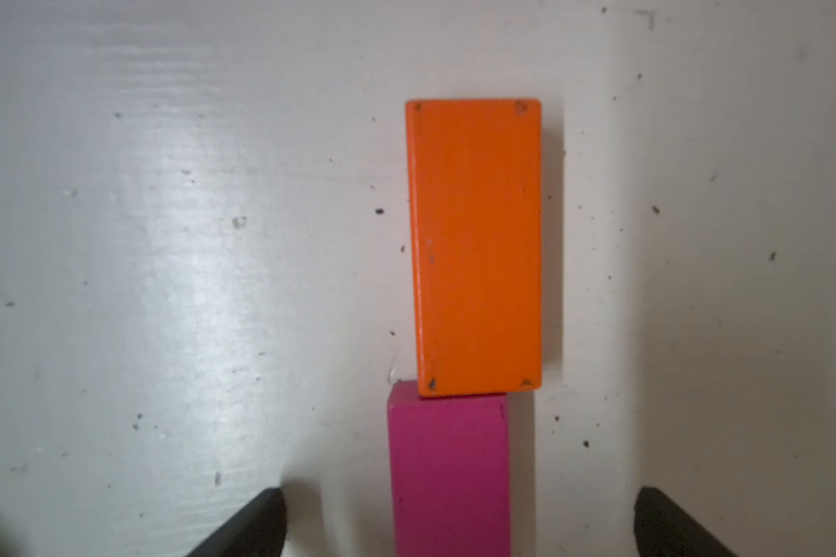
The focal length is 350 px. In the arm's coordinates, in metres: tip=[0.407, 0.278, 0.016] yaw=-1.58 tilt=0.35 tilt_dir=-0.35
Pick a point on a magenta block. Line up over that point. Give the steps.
Magenta block: at (450, 509)
Spot straight below the gripper: (458, 512)
Error right in the image ~ -0.002 m
Error up in the image ~ 0.005 m
Image right, in the arm's axes = (cos(yaw), sin(yaw)) = (cos(-1.58), sin(-1.58)) = (-0.009, -1.000)
Image up, in the arm's axes = (-sin(yaw), cos(yaw)) = (1.000, -0.009)
Move = error right * image right + error up * image up = -0.002 * (-0.009, -1.000) + 0.005 * (1.000, -0.009) = (0.005, 0.002) m
Target = tip + move = (0.407, 0.278) + (0.005, 0.002) = (0.412, 0.280) m
Length of the move = sqrt(0.005**2 + 0.002**2) = 0.005 m
Lined up before moving (within 0.02 m)? 0.005 < 0.02, so yes
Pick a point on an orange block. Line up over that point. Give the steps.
Orange block: at (475, 246)
Spot straight below the gripper: (458, 512)
Error right in the image ~ 0.002 m
Error up in the image ~ 0.065 m
Image right, in the arm's axes = (cos(yaw), sin(yaw)) = (cos(-1.58), sin(-1.58)) = (-0.009, -1.000)
Image up, in the arm's axes = (-sin(yaw), cos(yaw)) = (1.000, -0.009)
Move = error right * image right + error up * image up = 0.002 * (-0.009, -1.000) + 0.065 * (1.000, -0.009) = (0.065, -0.003) m
Target = tip + move = (0.407, 0.278) + (0.065, -0.003) = (0.472, 0.275) m
Length of the move = sqrt(0.065**2 + (-0.003)**2) = 0.065 m
Lined up before moving (within 0.02 m)? 0.065 >= 0.02, so no
